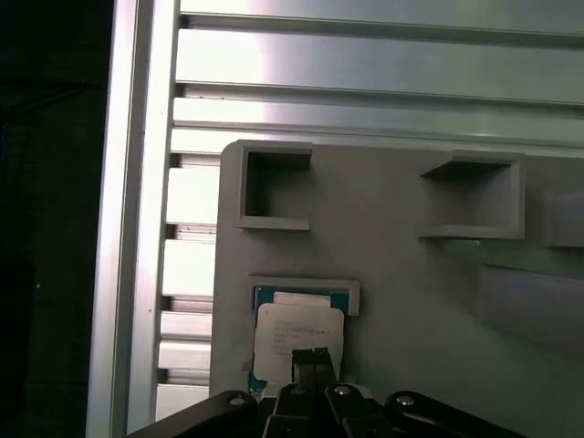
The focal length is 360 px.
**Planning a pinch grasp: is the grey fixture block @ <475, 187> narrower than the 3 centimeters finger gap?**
no

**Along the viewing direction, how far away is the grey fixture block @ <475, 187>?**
roughly 18.8 centimeters

